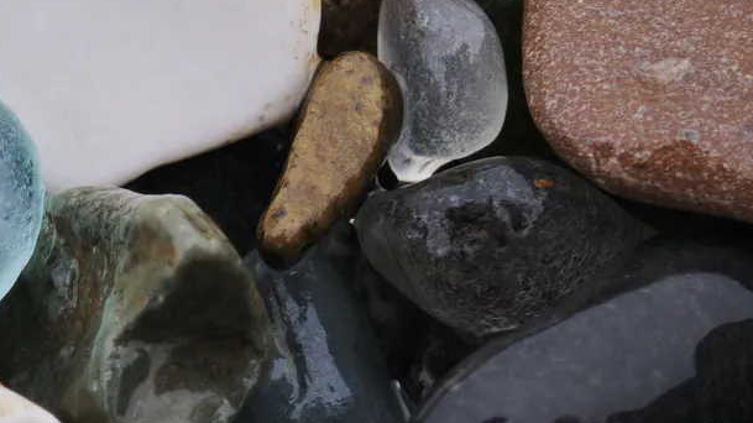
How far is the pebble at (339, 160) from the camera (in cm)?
27.6
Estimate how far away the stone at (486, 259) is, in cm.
27.1
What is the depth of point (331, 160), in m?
0.27
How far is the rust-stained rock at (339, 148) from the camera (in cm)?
27.6
